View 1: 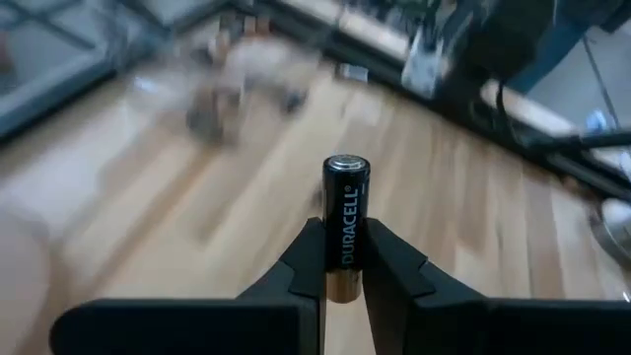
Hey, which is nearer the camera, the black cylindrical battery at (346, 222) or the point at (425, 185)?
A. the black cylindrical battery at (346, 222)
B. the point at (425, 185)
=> A
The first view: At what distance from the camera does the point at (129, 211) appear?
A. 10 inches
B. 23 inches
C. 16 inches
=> A
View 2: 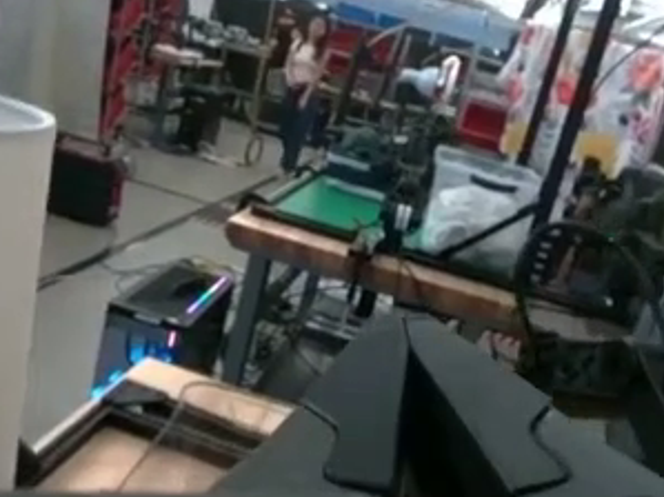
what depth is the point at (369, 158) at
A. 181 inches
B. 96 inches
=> B
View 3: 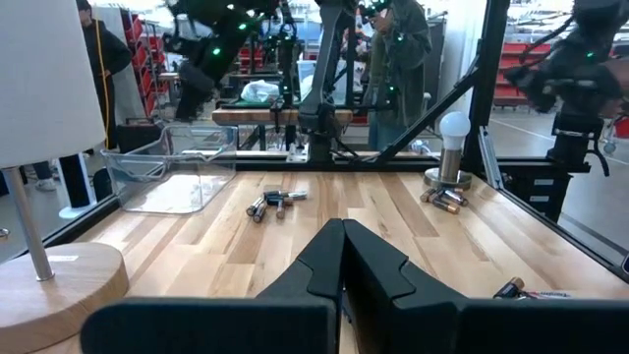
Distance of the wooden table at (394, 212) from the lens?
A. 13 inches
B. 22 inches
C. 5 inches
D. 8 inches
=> B
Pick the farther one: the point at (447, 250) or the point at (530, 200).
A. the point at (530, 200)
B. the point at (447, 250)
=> A
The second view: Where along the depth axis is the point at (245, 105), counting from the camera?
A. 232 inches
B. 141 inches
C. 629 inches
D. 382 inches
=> A
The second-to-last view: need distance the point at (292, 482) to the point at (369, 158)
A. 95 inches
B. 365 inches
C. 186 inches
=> A
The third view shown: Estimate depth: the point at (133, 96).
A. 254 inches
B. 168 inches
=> B
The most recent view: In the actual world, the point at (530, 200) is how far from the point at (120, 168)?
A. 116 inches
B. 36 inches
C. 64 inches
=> B
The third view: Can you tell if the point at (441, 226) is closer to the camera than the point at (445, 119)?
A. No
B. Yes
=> B
